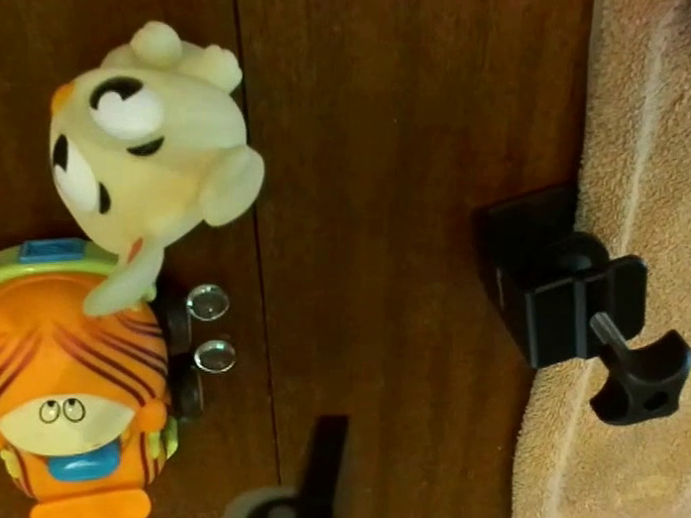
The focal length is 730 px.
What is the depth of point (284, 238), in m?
0.327
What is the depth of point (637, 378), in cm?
26.6
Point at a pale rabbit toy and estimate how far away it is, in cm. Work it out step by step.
Location: (155, 162)
Edges: (55, 184), (244, 141)
Apparent size = sqrt((244 - 55)^2 + (184 - 141)^2) = 194 px
Actual size: about 5.2 cm
Depth = focal length * actual size / apparent size = 730 * 5.2 / 194 = 19.6 cm
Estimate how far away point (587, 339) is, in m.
0.307
